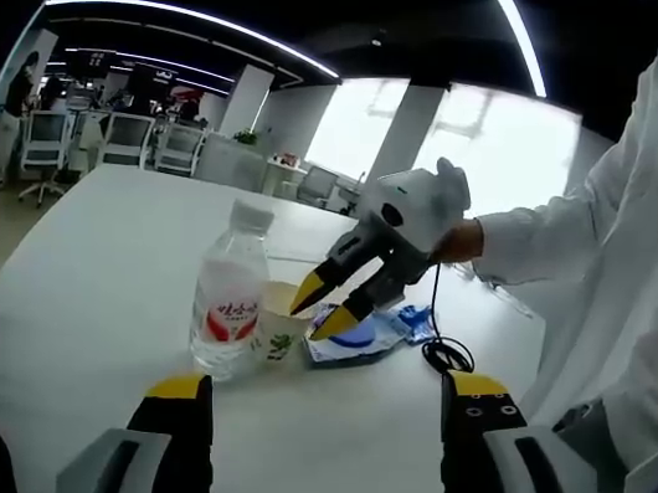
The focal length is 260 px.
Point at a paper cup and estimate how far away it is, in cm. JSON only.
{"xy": [278, 329], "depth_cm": 25.3}
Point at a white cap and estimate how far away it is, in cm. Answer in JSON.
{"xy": [248, 217], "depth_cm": 17.8}
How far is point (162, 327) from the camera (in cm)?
25.3
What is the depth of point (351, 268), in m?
0.268
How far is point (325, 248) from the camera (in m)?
0.760
